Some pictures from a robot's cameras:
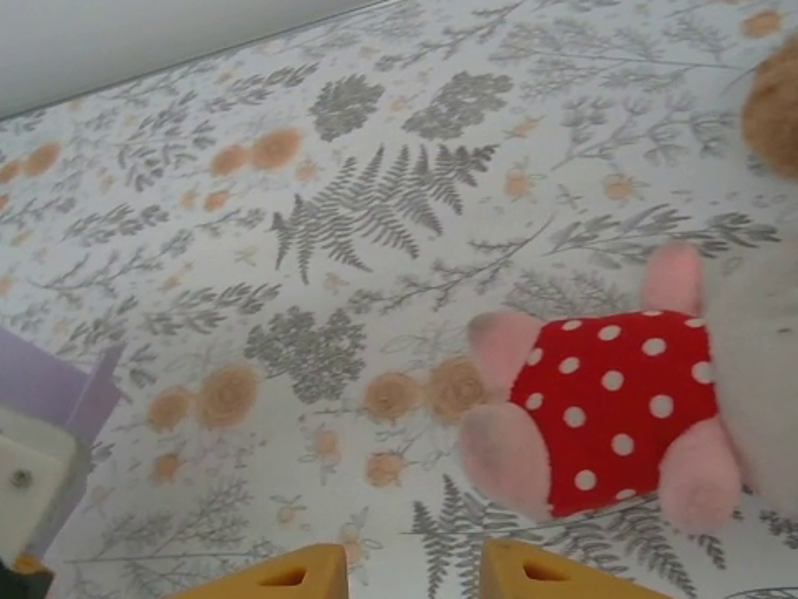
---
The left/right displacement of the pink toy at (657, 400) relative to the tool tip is 8.9 centimetres right.
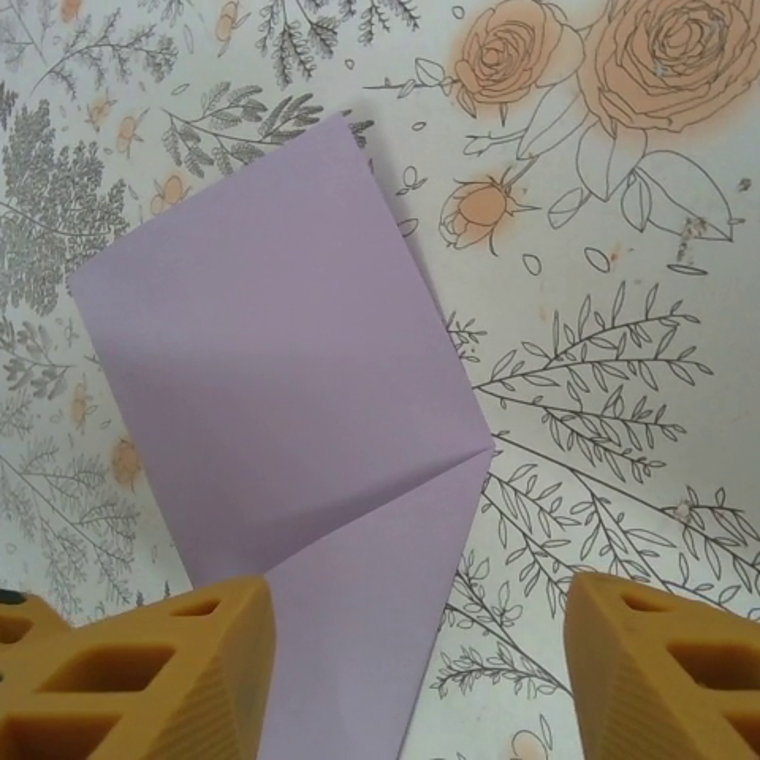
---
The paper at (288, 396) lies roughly 10.2 centimetres from the fingertips.
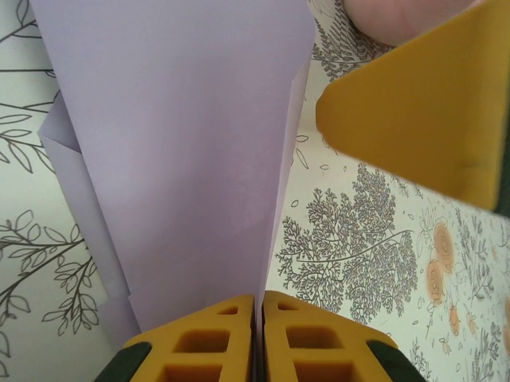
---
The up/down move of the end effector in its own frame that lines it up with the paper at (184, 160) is 3.4 centimetres up.
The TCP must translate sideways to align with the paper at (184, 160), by 2.6 centimetres left.
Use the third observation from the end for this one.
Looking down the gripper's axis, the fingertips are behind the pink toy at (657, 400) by 13.3 centimetres.
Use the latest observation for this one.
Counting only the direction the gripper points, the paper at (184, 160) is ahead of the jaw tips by 3.5 centimetres.
